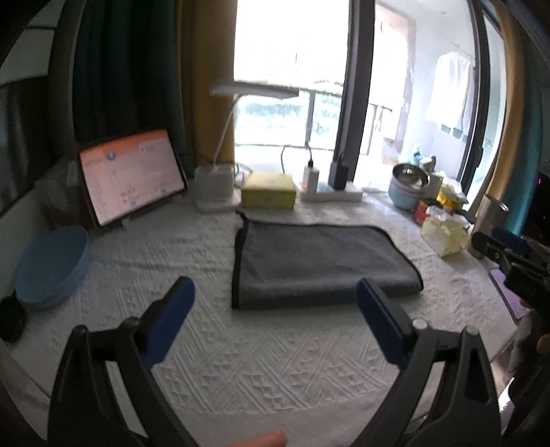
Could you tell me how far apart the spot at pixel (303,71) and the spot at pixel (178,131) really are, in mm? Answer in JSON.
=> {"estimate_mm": 433}
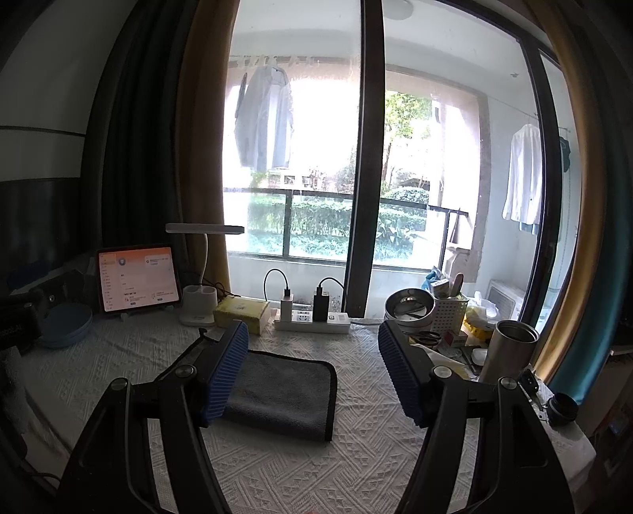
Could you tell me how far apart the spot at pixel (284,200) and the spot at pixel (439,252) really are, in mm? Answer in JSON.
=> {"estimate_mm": 1916}
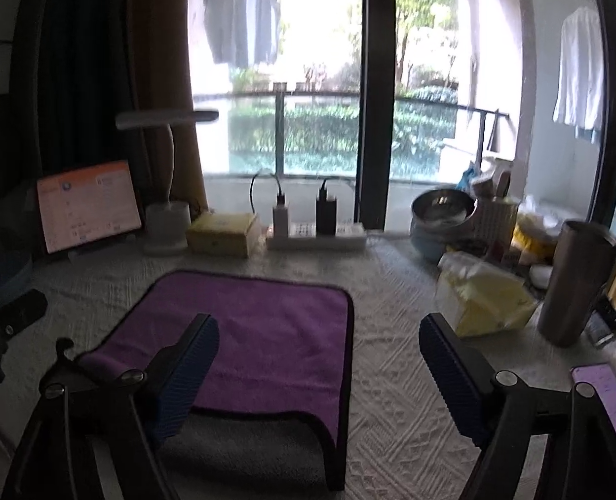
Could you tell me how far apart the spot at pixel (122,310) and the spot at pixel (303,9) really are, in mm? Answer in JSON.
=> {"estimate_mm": 738}
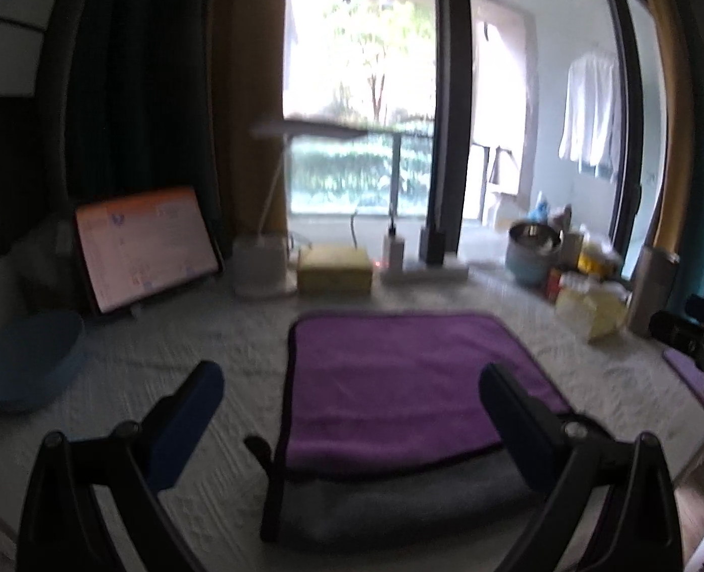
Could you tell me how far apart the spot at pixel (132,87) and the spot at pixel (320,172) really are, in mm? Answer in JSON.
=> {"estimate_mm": 1450}
